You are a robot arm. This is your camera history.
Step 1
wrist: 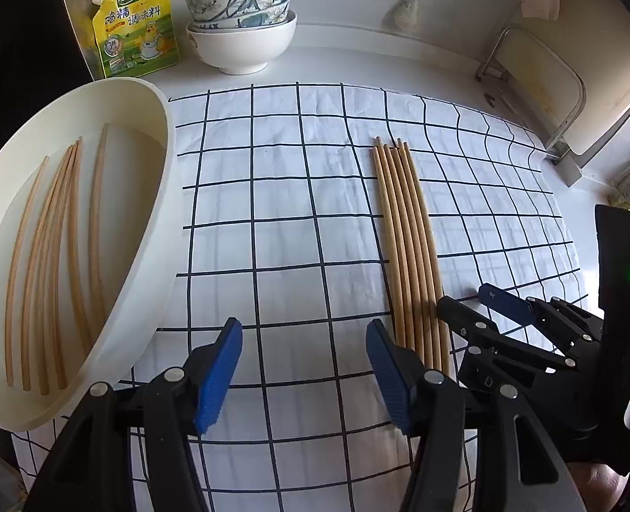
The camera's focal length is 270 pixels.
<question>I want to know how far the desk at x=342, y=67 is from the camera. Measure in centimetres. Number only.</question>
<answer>30.8</answer>
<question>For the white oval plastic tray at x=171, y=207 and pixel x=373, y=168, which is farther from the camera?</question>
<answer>pixel x=373, y=168</answer>
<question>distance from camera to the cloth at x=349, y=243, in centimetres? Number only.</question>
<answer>19.7</answer>
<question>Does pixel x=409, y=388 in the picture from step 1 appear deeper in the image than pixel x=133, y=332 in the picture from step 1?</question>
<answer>no</answer>
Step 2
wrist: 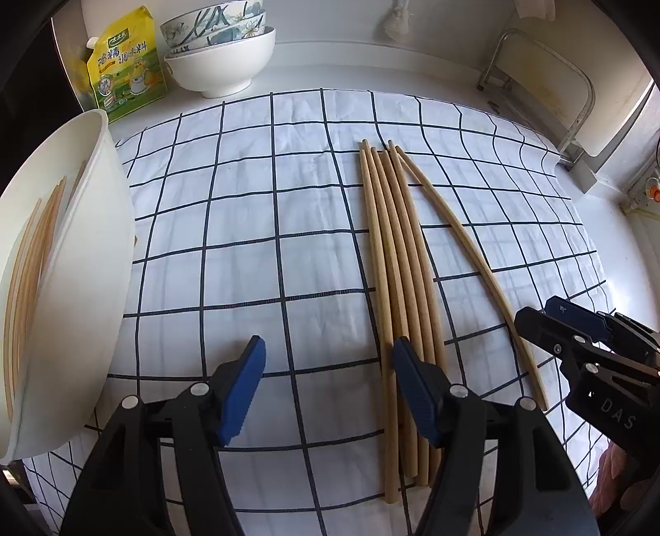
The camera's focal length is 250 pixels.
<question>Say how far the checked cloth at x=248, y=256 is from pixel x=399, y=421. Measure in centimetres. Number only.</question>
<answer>12.2</answer>
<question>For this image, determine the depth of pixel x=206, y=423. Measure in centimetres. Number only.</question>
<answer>6.2</answer>
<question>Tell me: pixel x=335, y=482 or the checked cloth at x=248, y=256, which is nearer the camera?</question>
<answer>pixel x=335, y=482</answer>
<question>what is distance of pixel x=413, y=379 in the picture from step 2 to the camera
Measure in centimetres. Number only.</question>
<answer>8.8</answer>
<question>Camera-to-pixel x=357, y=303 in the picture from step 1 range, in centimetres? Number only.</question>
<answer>18.1</answer>
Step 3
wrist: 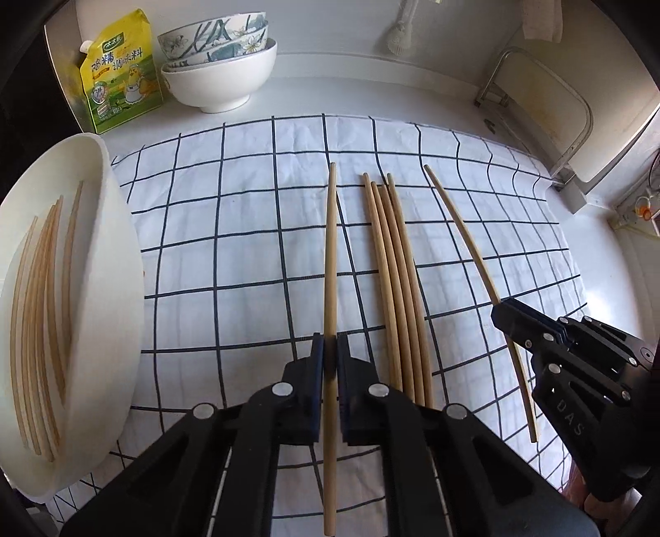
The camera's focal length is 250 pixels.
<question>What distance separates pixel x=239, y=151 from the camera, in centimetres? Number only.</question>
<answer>19.2</answer>
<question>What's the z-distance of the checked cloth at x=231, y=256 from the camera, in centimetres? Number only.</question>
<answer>16.2</answer>
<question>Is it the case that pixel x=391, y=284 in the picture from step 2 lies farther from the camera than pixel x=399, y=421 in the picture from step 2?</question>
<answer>yes</answer>
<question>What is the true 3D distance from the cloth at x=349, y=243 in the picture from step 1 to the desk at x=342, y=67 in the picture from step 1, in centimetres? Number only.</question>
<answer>27.7</answer>
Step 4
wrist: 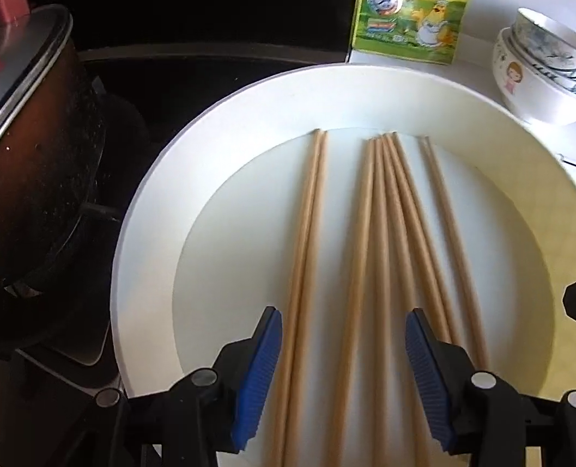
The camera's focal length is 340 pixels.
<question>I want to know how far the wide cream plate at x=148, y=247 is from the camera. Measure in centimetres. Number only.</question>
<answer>16.9</answer>
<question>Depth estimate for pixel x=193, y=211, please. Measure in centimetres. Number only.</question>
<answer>21.2</answer>
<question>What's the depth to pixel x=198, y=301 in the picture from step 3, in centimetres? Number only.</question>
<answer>14.8</answer>
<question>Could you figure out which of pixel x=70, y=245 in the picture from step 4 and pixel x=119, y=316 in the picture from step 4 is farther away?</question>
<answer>pixel x=70, y=245 in the picture from step 4</answer>
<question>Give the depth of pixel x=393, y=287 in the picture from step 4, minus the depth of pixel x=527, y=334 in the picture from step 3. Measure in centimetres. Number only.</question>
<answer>8.3</answer>
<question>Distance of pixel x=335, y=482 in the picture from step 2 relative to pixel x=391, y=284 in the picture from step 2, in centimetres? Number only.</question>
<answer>11.2</answer>
